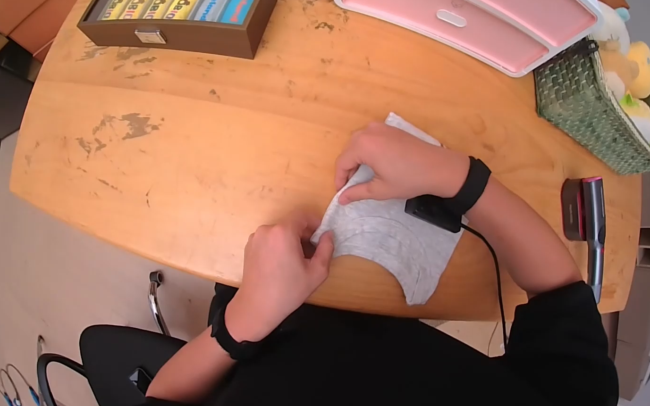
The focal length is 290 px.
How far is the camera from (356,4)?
1.180 ft

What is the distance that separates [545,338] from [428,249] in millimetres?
607

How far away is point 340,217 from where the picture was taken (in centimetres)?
35.4

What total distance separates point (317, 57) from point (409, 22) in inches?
6.15

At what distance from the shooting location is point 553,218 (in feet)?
1.344

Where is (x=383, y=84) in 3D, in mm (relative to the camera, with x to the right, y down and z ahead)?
(83, -167, 381)

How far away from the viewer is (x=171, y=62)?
0.346 meters

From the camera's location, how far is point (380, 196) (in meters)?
0.309

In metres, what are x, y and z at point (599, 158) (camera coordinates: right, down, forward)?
(0.604, -0.084, 0.413)

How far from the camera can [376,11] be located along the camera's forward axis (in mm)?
362

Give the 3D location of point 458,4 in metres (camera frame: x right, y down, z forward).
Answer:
(0.187, -0.275, 0.303)

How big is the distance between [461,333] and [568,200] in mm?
971

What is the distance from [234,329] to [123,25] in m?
0.426

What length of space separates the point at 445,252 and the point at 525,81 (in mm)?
360

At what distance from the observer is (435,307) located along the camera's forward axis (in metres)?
0.378

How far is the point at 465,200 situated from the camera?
274mm

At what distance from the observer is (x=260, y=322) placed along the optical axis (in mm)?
264

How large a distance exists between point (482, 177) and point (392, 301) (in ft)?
0.675
